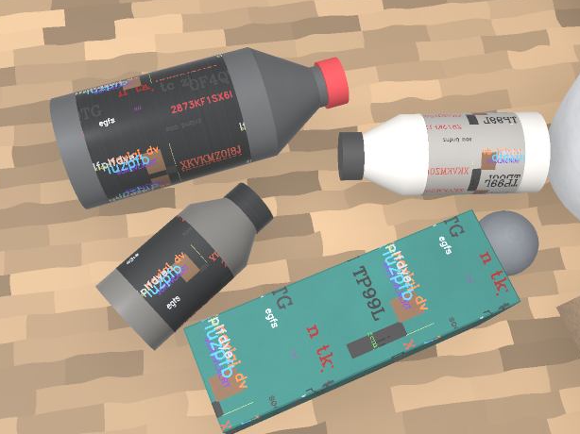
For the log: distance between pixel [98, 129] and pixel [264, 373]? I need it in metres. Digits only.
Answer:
0.163
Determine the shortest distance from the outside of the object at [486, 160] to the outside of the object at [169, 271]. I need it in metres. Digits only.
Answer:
0.049
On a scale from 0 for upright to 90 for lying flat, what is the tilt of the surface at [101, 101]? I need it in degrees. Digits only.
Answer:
72
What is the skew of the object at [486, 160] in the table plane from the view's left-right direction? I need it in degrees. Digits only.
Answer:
2
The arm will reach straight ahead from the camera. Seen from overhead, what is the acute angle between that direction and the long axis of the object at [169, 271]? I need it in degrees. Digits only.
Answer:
41
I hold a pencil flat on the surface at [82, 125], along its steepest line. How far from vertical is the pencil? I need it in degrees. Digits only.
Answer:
88
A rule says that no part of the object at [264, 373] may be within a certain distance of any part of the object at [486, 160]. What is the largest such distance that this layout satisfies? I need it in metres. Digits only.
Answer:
0.028
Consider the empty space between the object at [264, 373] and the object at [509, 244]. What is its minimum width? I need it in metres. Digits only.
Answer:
0.012
